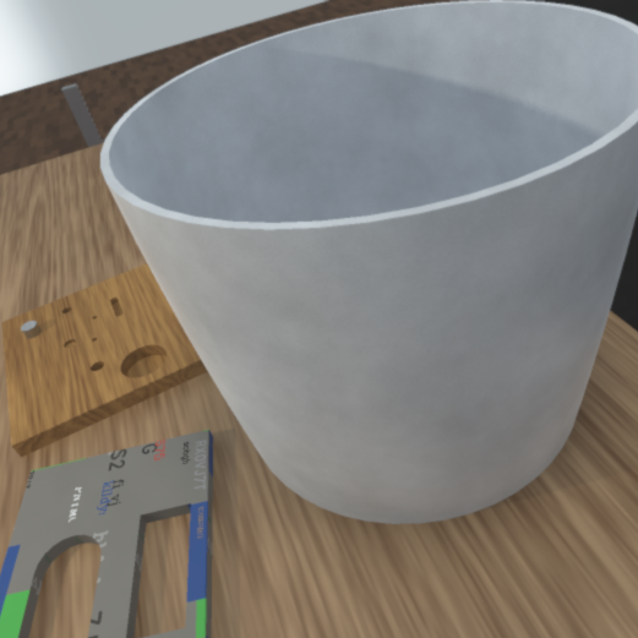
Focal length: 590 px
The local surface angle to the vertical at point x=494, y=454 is 6 deg.
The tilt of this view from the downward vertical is 52 deg.
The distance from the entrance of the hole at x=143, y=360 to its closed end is 0.011 metres.
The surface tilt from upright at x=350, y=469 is 6 deg.
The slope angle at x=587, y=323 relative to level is 85 deg.
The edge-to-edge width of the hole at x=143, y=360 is 0.036 metres.
